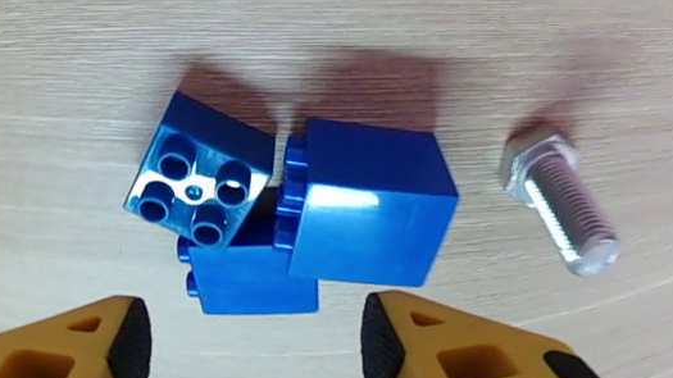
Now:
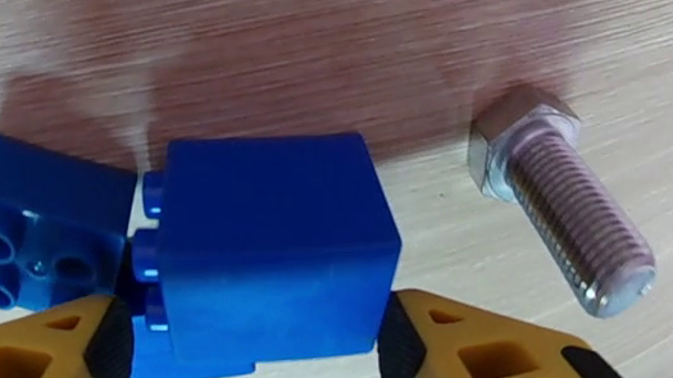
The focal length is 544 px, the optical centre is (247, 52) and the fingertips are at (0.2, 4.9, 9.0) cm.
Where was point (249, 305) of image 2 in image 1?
[350, 232]
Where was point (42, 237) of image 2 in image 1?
[212, 166]
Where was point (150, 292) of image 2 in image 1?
[279, 223]
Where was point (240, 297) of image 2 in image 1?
[349, 221]
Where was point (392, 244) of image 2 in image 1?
[451, 198]
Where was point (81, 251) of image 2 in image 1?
[238, 181]
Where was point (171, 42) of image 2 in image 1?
[324, 49]
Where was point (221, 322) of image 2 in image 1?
[332, 242]
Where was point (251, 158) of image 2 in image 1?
[362, 136]
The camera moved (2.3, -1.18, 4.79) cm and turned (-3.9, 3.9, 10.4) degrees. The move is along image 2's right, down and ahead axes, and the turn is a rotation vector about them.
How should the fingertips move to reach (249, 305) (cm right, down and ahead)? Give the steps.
In image 1: (350, 232)
Lens distortion: too large to triangulate
Estimated depth: about 8.1 cm
Right of the camera: about 0.0 cm
Down from the camera: about 4.1 cm
Offset = (right, down, depth) - fingertips = (0.0, 4.1, 8.1) - (0.2, 4.9, 9.0) = (-0.2, -0.8, -0.9) cm
Between the fingers? maybe
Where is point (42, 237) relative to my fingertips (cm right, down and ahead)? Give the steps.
In image 1: (212, 166)
Lens distortion: too large to triangulate
Estimated depth: about 8.9 cm
Right of the camera: about -3.7 cm
Down from the camera: about 3.4 cm
Offset = (right, down, depth) - fingertips = (-3.7, 3.4, 8.9) - (0.2, 4.9, 9.0) = (-3.9, -1.5, -0.1) cm
Between the fingers? maybe
